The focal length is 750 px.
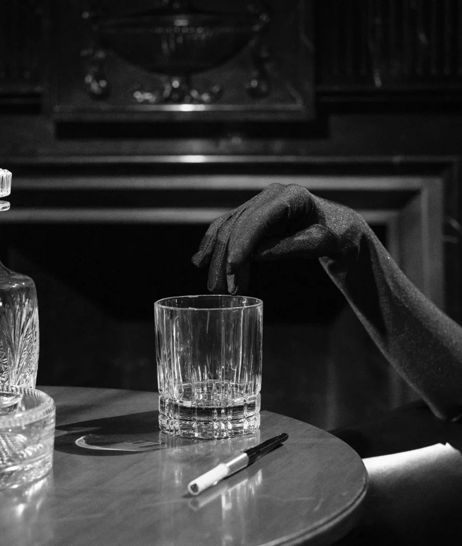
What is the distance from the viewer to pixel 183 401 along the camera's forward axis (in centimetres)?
67

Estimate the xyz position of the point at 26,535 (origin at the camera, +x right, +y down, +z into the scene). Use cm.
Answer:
(-13, 16, 47)

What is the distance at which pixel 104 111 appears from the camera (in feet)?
6.19

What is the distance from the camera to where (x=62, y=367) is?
2162 millimetres

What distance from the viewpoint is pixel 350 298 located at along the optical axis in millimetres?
948

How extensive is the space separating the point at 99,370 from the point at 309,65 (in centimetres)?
103

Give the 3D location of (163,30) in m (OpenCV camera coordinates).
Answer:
(-0.17, -0.60, 1.86)

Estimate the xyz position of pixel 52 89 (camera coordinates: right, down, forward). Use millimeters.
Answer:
(-449, -461, 1892)

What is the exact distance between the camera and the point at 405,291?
939 millimetres

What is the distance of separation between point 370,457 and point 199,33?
1298 millimetres

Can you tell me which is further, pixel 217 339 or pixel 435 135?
pixel 435 135

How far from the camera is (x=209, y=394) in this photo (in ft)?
2.21

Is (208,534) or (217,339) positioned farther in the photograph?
(217,339)

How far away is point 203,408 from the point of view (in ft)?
2.18

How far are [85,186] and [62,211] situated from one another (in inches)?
4.6

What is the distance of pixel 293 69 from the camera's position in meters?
1.86

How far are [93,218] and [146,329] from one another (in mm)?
388

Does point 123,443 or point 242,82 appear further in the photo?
point 242,82

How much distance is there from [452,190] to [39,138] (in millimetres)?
1069

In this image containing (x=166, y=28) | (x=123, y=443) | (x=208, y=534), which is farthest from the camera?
(x=166, y=28)

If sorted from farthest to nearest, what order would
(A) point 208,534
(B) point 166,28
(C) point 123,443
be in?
(B) point 166,28, (C) point 123,443, (A) point 208,534

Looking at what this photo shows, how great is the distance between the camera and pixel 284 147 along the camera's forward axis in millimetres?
1905

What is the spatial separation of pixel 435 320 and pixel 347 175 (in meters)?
1.00
